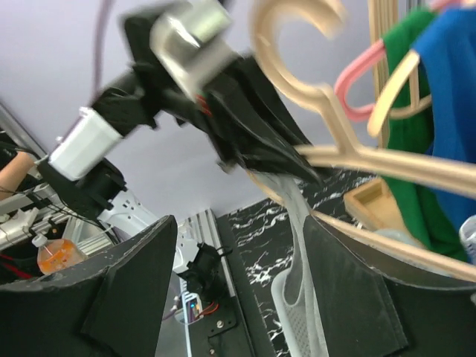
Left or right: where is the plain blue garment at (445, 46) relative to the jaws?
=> Hmm, right.
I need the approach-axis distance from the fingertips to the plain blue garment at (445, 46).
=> About 208 millimetres.
